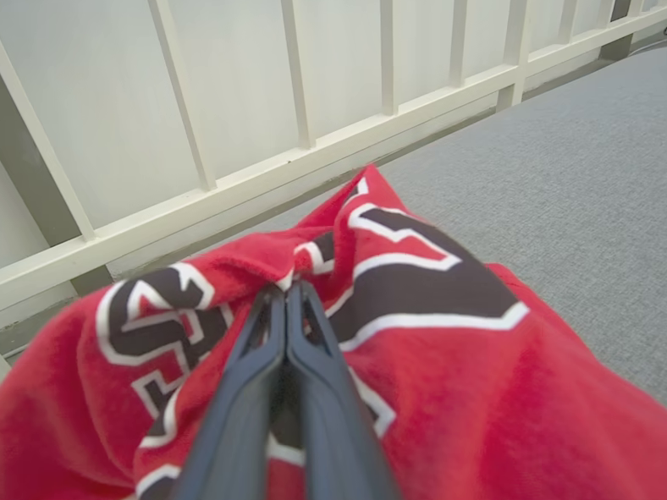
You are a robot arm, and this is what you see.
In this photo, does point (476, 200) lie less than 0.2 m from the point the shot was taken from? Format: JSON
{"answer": false}
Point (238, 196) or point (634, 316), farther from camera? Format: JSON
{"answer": "point (238, 196)"}
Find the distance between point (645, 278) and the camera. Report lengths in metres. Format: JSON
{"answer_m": 0.228}
